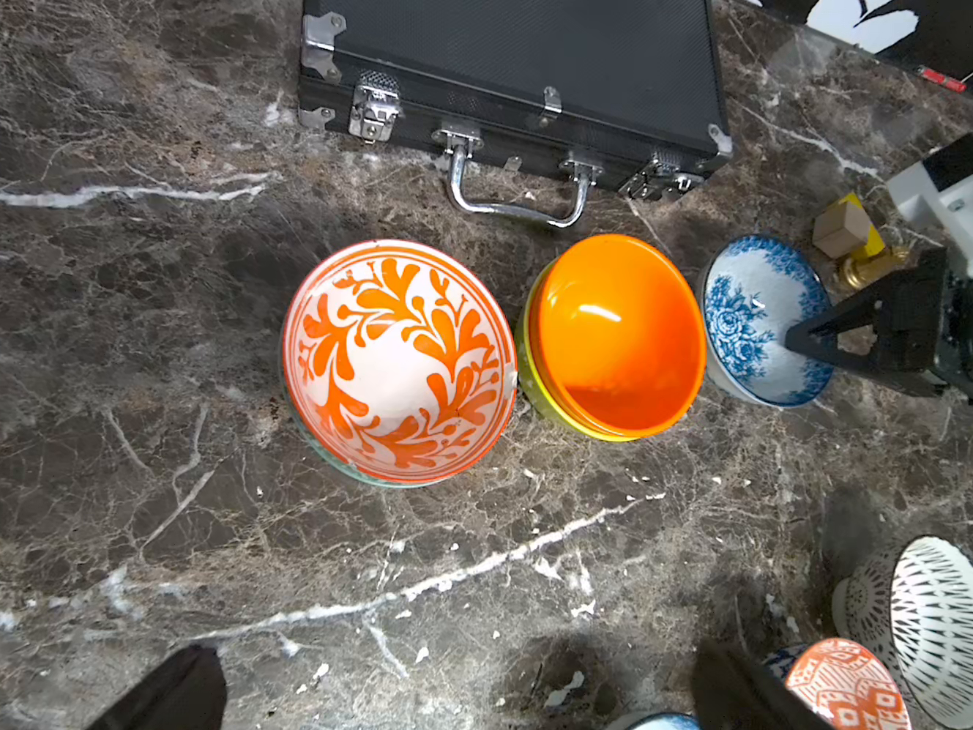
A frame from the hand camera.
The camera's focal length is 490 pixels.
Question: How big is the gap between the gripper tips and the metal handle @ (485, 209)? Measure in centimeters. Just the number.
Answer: 29.3

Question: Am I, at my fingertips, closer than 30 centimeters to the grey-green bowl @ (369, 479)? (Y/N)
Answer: Y

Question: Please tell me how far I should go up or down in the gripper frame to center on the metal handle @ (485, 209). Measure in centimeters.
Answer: up by 3.9

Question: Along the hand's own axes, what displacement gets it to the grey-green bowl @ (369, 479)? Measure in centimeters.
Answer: left by 3.9 / down by 4.3 / forward by 11.4

